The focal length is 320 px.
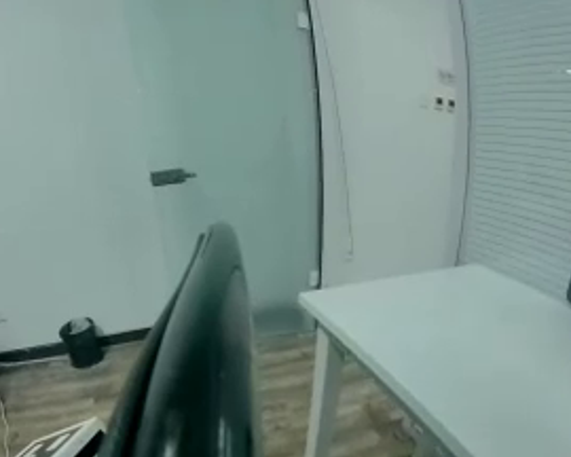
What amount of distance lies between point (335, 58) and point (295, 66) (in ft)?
1.615

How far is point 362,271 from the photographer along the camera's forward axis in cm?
240.9

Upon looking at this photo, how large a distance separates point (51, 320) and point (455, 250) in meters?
2.039

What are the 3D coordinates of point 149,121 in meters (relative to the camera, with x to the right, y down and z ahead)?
(-0.637, -0.558, 1.516)

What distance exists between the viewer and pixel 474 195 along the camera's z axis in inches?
37.78

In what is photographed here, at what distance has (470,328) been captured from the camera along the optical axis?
57.7 centimetres

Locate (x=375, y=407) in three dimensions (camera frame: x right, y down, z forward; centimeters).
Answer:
(44.9, 77.4, 133.1)

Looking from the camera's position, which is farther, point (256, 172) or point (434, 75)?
point (434, 75)

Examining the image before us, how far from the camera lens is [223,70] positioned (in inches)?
62.83

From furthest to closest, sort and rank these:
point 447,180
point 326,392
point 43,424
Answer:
point 447,180
point 43,424
point 326,392

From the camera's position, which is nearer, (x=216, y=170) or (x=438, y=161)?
(x=216, y=170)

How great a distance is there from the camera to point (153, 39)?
1.467 m

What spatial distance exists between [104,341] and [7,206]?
100.0 centimetres

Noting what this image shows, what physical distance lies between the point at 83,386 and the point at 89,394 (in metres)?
0.107

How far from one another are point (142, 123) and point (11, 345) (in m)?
1.593

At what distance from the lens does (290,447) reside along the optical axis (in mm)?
1076

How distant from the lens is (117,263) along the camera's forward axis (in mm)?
1629

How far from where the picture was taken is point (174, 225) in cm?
162.4

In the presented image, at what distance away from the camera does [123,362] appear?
1.571 m

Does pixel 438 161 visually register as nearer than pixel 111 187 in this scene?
No

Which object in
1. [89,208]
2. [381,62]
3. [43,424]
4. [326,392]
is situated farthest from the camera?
[381,62]

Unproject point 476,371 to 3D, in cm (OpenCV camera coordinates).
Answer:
(30.5, 19.5, 45.0)

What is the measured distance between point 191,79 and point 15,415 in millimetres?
1944
